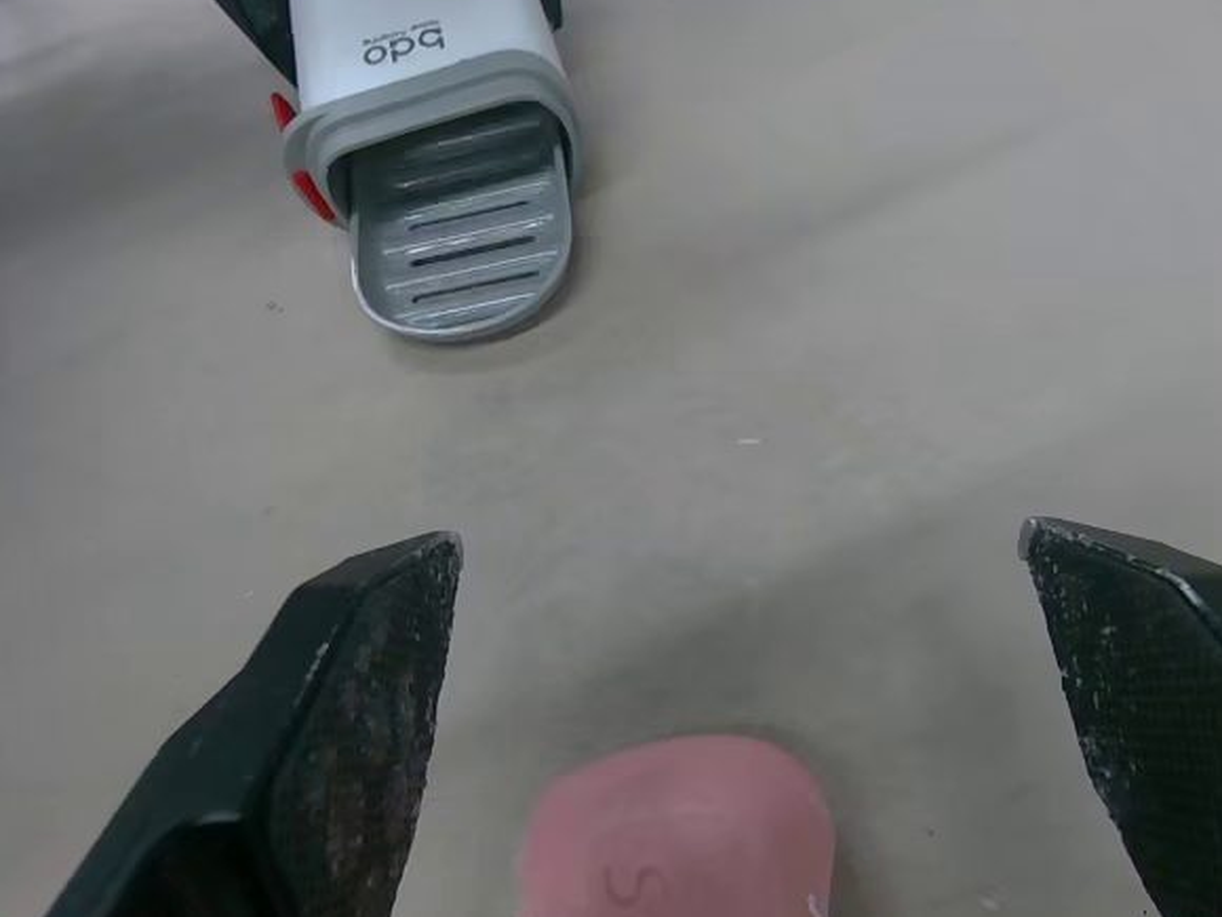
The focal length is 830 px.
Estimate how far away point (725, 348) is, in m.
0.183
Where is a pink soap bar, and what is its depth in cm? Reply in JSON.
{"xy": [675, 852], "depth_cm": 10.6}
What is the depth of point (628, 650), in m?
0.147
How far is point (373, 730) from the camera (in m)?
0.071
